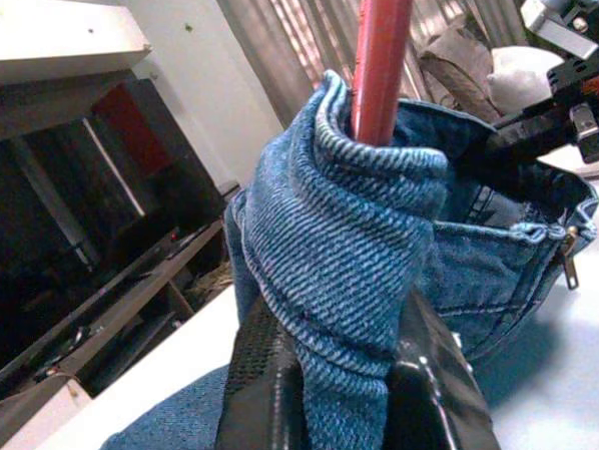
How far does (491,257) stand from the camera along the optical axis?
0.680 feet

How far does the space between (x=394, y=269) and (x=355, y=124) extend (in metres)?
0.025

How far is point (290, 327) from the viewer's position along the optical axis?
2.39 inches

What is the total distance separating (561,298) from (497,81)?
0.887 metres

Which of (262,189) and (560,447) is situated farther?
(560,447)

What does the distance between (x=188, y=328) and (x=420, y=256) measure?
28.16 inches

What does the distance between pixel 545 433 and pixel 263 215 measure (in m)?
0.260

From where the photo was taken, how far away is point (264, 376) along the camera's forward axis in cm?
6.0

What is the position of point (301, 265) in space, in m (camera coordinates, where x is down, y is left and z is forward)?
(0.006, 0.000, 0.061)

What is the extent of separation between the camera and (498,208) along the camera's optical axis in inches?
11.86

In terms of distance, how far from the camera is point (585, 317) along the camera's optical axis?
298 millimetres

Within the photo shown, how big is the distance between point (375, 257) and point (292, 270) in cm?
1.2

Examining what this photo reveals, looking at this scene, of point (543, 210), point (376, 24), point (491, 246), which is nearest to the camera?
point (376, 24)

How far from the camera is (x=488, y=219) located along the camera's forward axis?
0.983ft

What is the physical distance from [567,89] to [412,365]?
0.863 feet

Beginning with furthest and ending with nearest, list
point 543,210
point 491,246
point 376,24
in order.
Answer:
1. point 543,210
2. point 491,246
3. point 376,24

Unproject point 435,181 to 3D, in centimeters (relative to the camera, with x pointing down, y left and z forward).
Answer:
(-0.6, -2.0, 6.1)

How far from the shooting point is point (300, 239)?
0.200 feet

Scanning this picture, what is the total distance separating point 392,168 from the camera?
57 mm

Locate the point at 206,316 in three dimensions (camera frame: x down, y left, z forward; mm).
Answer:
(163, 165, 725)

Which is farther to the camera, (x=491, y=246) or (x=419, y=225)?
(x=491, y=246)

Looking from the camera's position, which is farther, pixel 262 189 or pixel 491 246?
pixel 491 246

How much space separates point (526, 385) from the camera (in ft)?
0.898
